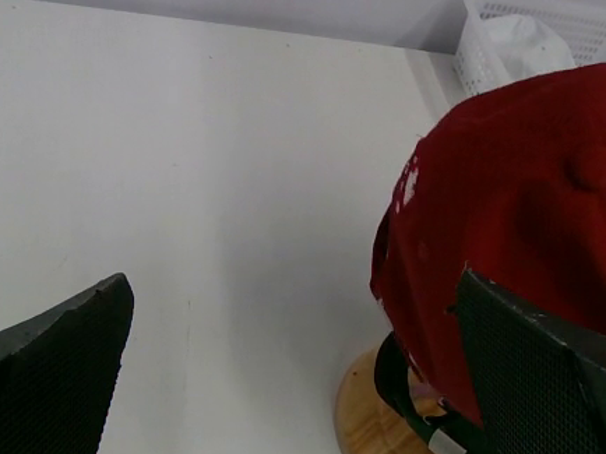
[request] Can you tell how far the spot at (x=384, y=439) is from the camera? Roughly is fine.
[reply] 45 cm
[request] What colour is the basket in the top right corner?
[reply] The basket is white.
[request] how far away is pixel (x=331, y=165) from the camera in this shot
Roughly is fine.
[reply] 61 cm
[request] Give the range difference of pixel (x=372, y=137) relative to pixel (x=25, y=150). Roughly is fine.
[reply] 15 cm
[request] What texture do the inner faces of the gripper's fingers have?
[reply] a fine grid of small bumps
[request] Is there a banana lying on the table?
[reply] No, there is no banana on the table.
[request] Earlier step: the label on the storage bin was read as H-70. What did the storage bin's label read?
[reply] H-70
